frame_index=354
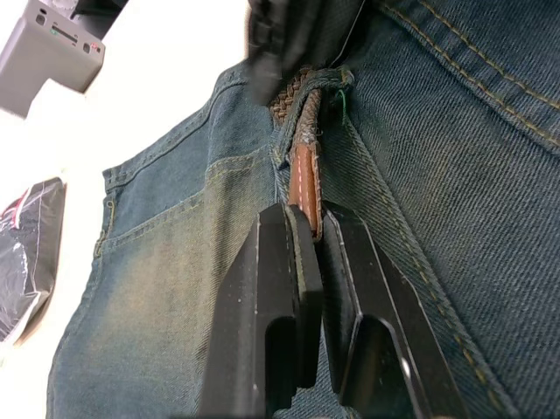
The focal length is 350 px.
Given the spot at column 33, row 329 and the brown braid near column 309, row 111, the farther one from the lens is the spot at column 33, row 329.
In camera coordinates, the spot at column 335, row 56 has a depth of 13.2 cm.
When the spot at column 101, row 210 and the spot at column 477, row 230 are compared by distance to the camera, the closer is the spot at column 477, row 230.
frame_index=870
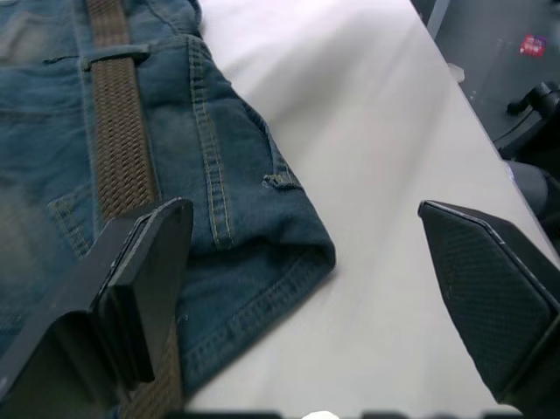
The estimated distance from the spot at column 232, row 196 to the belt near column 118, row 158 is 8.1 cm.
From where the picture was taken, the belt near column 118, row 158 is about 22.4 cm away.
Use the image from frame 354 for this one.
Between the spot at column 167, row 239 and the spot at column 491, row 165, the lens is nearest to the spot at column 491, row 165.
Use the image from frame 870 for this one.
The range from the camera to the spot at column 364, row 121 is 27.9 cm.
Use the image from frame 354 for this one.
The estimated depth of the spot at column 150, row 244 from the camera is 24.7 cm.
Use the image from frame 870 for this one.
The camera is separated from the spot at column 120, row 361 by 6.4 cm.
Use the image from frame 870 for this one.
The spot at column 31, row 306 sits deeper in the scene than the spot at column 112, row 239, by 11.8 cm.
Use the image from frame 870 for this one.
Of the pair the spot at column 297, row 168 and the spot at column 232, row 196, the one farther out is the spot at column 297, row 168.
